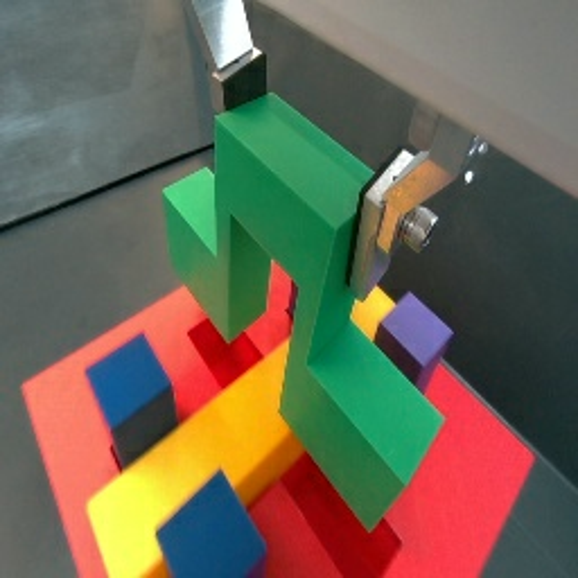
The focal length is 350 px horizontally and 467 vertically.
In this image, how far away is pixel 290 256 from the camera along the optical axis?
128 millimetres

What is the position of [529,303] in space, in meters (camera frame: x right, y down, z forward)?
(0.191, 0.009, 0.271)

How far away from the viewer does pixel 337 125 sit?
14.58 inches

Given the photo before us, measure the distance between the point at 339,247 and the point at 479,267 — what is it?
23.1 cm

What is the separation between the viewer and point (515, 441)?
22.2cm

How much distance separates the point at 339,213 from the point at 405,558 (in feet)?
0.48

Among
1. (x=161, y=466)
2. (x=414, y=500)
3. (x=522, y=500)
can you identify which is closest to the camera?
(x=161, y=466)

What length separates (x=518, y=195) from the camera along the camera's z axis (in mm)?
265

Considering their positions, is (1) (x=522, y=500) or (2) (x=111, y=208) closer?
(1) (x=522, y=500)

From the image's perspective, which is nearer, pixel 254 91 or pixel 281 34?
pixel 254 91

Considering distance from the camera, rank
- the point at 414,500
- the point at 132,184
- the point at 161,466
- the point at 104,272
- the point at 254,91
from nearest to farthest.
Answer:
the point at 254,91 < the point at 161,466 < the point at 414,500 < the point at 104,272 < the point at 132,184

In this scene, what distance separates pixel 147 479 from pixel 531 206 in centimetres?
28.9

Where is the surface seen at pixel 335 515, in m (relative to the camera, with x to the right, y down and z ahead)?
(0.035, 0.112, 0.230)

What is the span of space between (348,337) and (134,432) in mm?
104

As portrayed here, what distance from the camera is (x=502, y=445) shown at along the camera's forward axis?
220mm

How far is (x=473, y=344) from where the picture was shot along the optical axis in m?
0.30

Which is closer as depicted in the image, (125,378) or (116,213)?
(125,378)

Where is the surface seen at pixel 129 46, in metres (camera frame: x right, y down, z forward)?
(-0.197, -0.234, 0.450)

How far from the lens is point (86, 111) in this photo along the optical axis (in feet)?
1.37

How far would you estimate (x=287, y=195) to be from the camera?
11.8 cm

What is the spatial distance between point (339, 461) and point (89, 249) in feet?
1.06

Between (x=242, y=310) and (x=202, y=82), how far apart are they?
0.39 m

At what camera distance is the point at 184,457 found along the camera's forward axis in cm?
17.1
